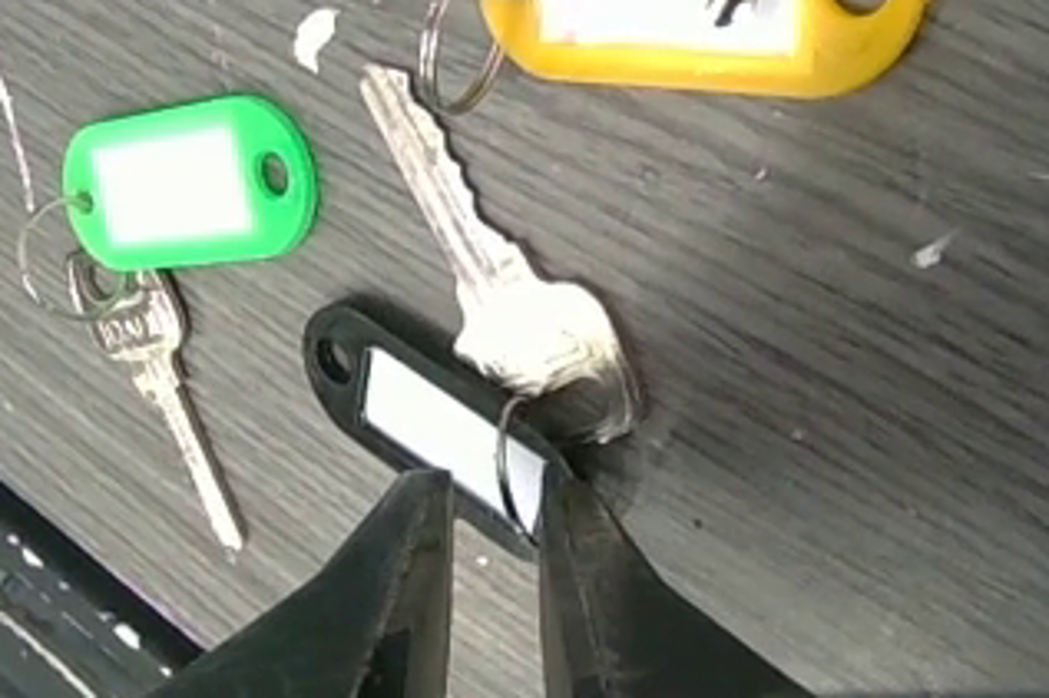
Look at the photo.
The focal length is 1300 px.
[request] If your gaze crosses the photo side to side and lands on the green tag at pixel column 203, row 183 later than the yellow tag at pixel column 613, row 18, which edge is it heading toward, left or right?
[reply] Left
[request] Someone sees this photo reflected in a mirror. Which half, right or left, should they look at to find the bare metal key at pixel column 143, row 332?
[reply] Right
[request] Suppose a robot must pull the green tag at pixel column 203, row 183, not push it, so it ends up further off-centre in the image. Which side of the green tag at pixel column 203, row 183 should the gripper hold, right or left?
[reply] Left
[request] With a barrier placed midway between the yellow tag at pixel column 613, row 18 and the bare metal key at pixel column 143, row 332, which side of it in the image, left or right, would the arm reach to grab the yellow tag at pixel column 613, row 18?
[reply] Right
